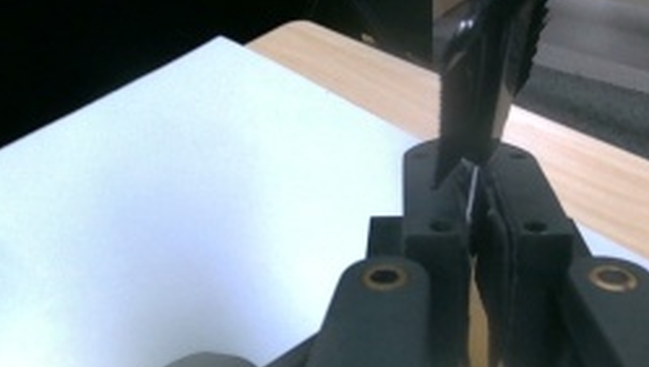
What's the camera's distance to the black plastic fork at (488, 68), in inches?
3.0 in
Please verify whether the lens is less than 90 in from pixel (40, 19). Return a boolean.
True
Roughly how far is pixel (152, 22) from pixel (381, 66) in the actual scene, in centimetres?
93.1 cm
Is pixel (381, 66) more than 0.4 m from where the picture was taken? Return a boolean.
True
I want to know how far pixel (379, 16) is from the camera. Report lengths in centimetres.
148.1 cm
